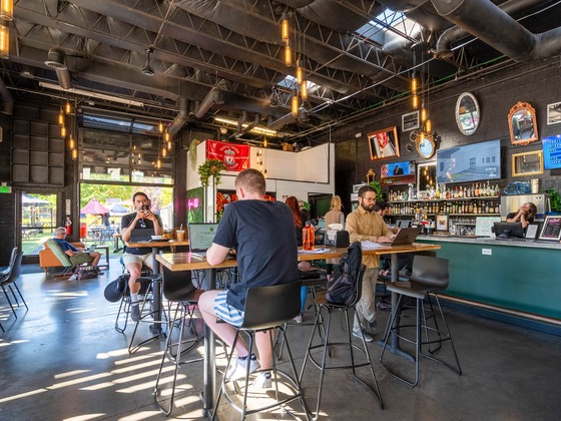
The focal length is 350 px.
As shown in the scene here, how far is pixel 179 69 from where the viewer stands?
8.03 m

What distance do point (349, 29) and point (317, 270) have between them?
4.49 meters

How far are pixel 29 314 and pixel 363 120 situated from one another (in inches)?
365

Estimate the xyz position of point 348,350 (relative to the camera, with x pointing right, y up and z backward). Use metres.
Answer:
(0.71, -1.45, -3.52)

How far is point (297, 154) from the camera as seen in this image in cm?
1210

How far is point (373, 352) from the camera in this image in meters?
3.42

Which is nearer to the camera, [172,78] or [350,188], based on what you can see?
[172,78]

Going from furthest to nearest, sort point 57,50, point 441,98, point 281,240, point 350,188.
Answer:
point 350,188, point 441,98, point 57,50, point 281,240

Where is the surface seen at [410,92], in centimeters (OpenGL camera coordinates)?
(329, 297, -844)

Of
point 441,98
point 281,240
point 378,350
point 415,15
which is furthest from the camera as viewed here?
point 441,98

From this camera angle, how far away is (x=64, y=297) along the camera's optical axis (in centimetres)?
648

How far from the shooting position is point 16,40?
681 centimetres

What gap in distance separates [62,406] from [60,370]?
2.48ft

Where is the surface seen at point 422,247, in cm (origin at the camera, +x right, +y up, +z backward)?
(156, -40, -364)

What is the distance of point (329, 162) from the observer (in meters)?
11.2

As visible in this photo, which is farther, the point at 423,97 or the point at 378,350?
the point at 423,97

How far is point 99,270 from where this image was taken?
30.3 ft

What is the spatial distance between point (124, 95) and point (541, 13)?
958cm

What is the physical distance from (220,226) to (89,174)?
442 inches

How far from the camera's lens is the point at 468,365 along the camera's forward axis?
3034 millimetres

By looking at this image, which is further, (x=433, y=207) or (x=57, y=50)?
(x=433, y=207)

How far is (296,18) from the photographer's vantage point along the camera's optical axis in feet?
17.6

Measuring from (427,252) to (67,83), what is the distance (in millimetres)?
7872
